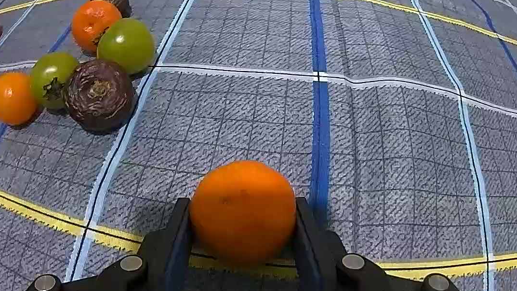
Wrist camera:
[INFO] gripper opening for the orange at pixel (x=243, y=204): 37 mm
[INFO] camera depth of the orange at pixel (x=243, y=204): 95 mm
